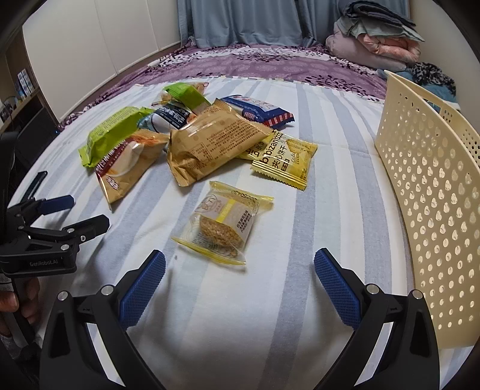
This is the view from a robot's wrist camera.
teleop here, will the yellow biscuit sachet fit between the pads at 8.8 centimeters open?

Yes

Which one is closer to the lens, the blue-and-white striped bedsheet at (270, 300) or the yellow biscuit sachet, in this image? Tell me briefly.

Looks like the blue-and-white striped bedsheet.

So how far is the yellow biscuit sachet at (285, 162) from the blue-and-white striped bedsheet? Tell me briefly.

Approximately 11.9 centimeters.

